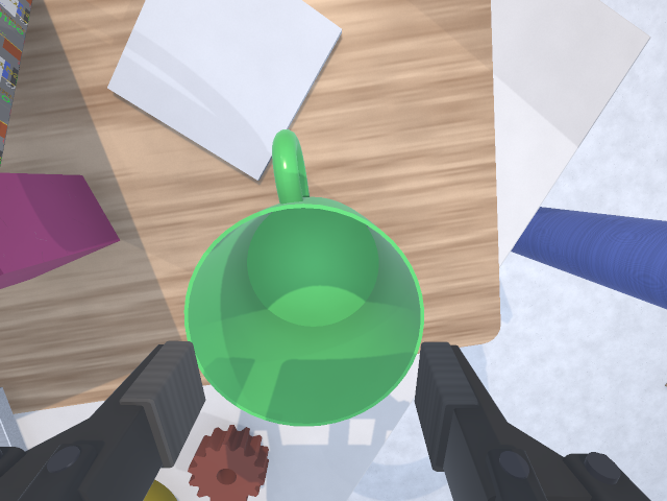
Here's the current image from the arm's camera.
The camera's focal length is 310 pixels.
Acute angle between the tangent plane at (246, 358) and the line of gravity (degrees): 0
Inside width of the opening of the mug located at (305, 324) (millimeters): 90
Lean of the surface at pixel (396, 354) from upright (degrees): 0
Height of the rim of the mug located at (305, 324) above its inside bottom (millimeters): 86
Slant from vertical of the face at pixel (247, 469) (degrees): 90
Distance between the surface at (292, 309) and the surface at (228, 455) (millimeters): 117
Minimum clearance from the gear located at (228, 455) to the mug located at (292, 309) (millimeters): 96
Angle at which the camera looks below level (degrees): 77
